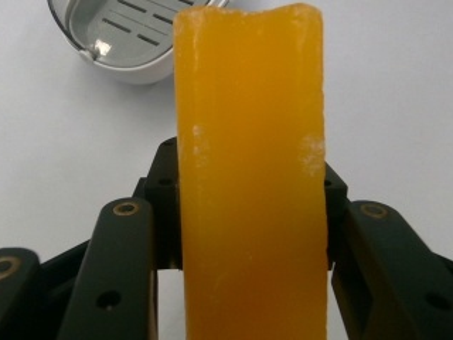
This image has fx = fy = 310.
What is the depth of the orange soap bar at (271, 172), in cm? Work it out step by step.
Physical size ≈ 3.4 cm
Edges: (180, 174), (323, 171)
Apparent size = √((323 − 180)² + (174 − 171)²) = 143 px
Distance from the camera = focal length × physical size ÷ apparent size = 310 × 3.4 ÷ 143 = 7.4 cm
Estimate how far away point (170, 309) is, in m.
0.198
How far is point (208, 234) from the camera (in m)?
0.073
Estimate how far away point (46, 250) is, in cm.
20.2
